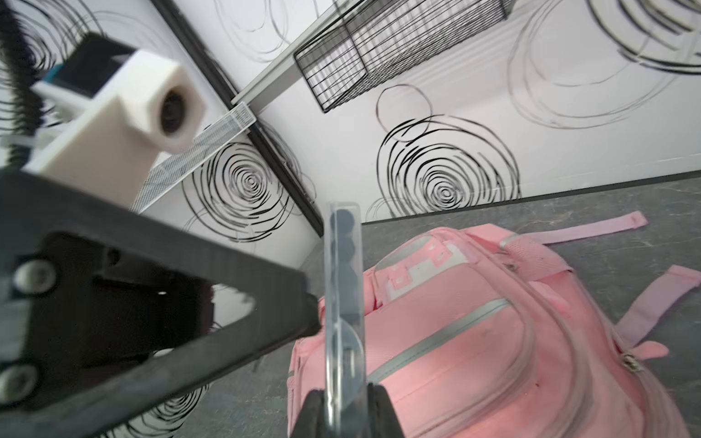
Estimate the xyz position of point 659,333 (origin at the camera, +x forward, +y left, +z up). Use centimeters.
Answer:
(30.6, -30.5, -10.6)

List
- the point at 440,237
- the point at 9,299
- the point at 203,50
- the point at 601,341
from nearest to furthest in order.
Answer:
1. the point at 9,299
2. the point at 601,341
3. the point at 440,237
4. the point at 203,50

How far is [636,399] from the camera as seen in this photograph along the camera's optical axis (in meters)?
0.220

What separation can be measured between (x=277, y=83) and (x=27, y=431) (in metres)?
0.786

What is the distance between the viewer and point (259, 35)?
2.220ft

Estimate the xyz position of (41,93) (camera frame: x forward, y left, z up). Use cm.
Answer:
(11.9, 12.3, 4.7)

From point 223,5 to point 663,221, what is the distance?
85.3cm

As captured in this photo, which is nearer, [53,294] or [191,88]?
[53,294]

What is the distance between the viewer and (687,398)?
0.857 feet

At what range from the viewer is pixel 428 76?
0.565 m

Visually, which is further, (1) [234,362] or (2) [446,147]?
(2) [446,147]

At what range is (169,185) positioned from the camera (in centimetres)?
68.0

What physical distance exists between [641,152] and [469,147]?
247 millimetres

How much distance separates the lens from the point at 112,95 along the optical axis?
11.9 centimetres

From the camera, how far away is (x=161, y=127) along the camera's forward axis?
138 mm

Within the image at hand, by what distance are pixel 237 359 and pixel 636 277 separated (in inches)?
17.90

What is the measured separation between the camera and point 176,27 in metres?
0.737

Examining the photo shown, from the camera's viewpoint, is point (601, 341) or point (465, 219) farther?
point (465, 219)

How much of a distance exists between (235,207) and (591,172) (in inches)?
30.36

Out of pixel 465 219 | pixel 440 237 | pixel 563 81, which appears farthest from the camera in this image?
pixel 465 219

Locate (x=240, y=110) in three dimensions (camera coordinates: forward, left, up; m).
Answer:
(0.758, 0.275, 0.250)

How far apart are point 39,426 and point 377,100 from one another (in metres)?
0.662

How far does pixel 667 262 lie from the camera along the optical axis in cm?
35.0
